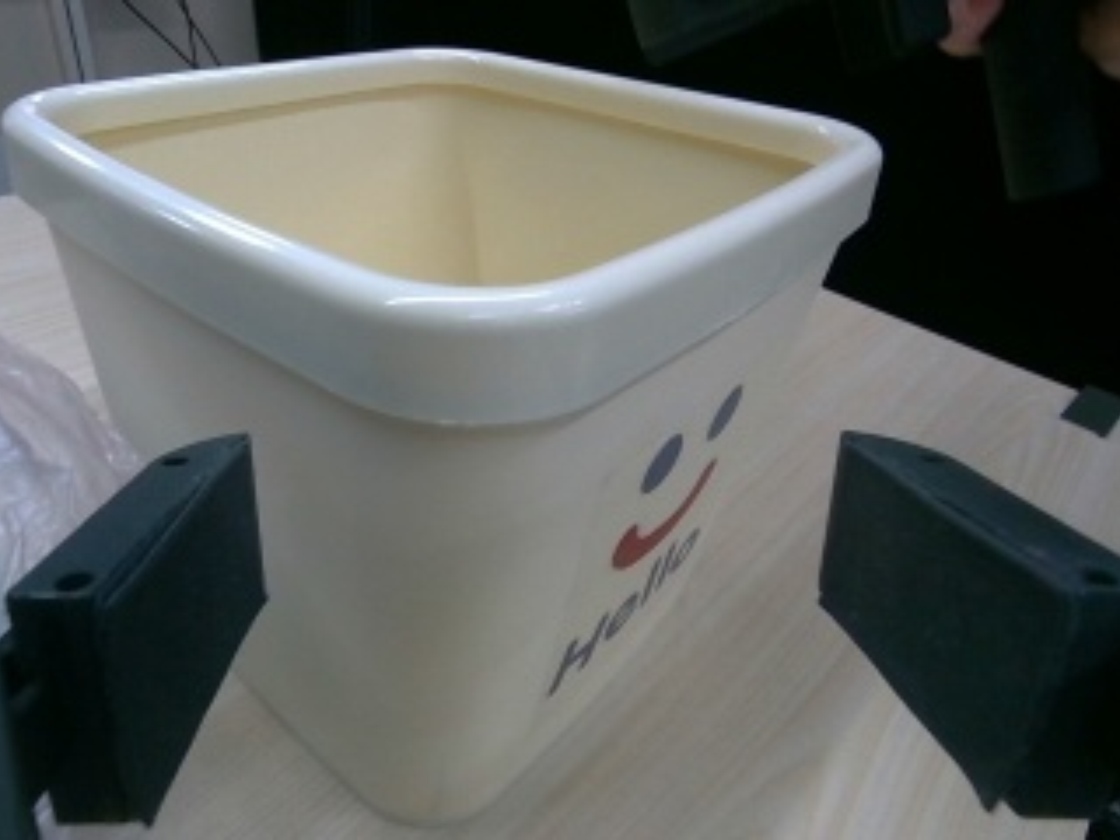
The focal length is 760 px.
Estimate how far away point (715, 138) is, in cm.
21.1
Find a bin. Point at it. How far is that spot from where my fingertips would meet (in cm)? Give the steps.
Where the fingertips would meet: at (547, 470), depth ≈ 11.4 cm
Bin: at (442, 264), depth ≈ 28.7 cm
Ahead = object depth - fingertip depth = 28.7 - 11.4 = 17.3 cm
Right of the fingertips ≈ -2.5 cm
Down from the fingertips ≈ -6.6 cm
Distance = √(ahead² + right² + down²) = √(17.3² + (-2.5)² + (-6.6)²) = 18.7 cm
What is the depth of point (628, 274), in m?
0.109
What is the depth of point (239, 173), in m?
0.217
